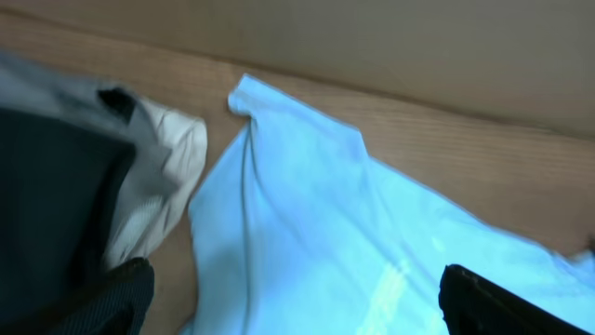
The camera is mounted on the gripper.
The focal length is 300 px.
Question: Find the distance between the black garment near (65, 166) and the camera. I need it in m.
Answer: 0.200

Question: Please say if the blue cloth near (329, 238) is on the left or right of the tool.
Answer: right

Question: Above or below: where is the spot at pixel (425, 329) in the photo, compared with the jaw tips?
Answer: below

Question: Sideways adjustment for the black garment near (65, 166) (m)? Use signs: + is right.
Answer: -0.155

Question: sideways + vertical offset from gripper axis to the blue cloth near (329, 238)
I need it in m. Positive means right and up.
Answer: (0.035, -0.146)

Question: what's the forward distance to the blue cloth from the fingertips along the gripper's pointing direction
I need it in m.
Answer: 0.197

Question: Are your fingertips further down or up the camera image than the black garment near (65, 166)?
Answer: down

